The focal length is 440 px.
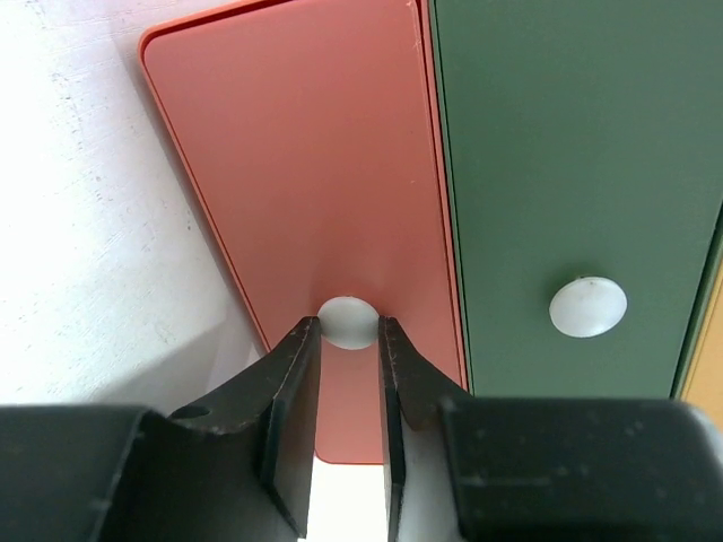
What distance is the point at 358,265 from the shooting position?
138mm

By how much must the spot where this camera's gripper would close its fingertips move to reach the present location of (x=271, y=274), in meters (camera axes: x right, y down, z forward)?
(-0.025, -0.017, -0.005)

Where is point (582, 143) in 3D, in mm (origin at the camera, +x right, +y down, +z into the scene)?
(56, -35, 113)

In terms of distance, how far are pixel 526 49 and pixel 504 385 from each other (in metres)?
0.11

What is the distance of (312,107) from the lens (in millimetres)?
112

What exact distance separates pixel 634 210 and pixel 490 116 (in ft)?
0.16

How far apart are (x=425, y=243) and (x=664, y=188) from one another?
65 mm

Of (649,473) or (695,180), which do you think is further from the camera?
(695,180)

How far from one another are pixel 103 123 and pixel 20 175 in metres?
0.03

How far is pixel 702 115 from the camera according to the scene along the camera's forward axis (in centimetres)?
10.7

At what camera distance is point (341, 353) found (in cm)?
16.1

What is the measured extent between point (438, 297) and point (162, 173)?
0.291 ft

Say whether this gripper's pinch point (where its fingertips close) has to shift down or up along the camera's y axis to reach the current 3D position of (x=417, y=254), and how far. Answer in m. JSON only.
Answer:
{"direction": "up", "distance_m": 0.023}

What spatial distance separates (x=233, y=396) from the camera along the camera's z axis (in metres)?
0.08

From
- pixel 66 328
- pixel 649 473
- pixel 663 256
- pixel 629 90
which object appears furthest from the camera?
pixel 663 256

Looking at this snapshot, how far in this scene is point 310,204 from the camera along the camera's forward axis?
12.8 cm

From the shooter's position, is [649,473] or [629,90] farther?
[629,90]

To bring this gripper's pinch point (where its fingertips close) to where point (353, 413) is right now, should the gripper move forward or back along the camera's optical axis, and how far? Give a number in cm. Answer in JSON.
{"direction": "forward", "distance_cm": 3.3}

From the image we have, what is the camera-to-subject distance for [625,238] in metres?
0.13

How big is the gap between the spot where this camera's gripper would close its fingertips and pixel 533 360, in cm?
6.7

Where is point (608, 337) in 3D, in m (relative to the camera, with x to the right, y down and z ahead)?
(0.081, 0.020, 0.146)

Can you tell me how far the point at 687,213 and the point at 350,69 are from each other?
0.10 meters

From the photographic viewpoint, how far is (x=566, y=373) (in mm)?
157

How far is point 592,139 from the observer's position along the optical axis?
0.11 meters

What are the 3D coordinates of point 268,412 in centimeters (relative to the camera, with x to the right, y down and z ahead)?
(-1.6, 2.2, 7.2)

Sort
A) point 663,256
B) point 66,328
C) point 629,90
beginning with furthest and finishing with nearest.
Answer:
point 663,256
point 629,90
point 66,328
